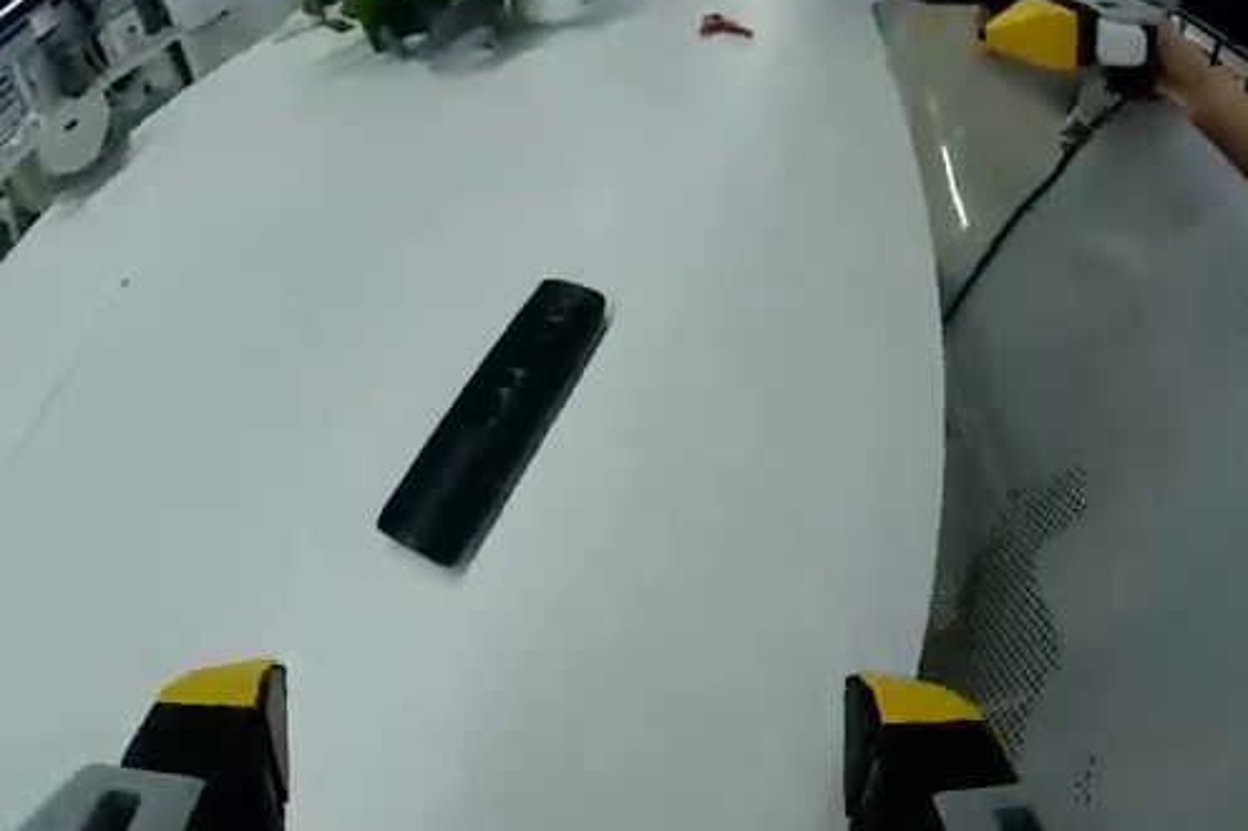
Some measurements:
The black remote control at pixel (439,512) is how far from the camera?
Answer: 8.1 in
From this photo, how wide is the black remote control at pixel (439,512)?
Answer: 1.7 in
